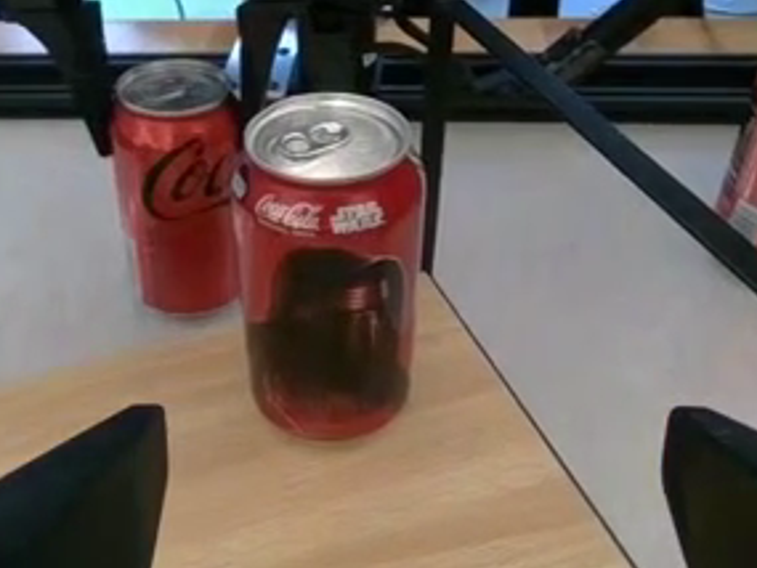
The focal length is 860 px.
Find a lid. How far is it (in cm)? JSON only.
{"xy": [330, 136], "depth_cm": 27.9}
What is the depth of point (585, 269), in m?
0.479
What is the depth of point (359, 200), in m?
0.265
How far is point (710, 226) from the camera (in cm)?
21.2
